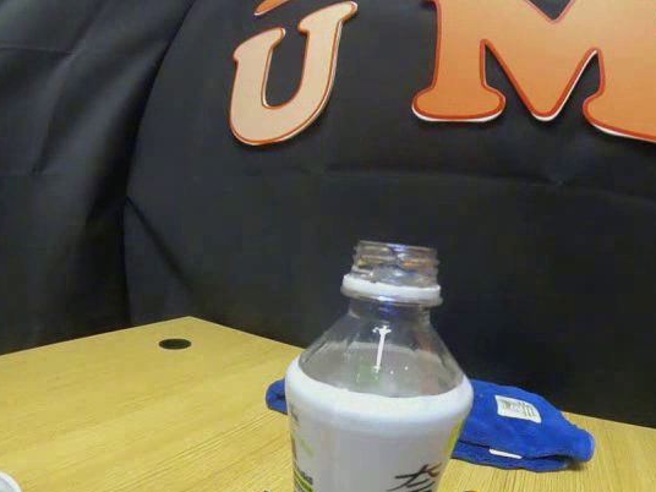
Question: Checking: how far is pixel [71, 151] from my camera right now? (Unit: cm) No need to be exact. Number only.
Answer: 74

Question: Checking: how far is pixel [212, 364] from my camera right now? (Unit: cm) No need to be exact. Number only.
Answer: 46

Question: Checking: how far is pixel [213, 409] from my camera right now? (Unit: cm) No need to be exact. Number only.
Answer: 33

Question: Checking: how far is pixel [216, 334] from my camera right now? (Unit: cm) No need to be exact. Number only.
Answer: 59

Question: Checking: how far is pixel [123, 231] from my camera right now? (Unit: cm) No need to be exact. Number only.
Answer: 84

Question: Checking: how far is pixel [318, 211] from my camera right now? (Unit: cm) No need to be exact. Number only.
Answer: 50

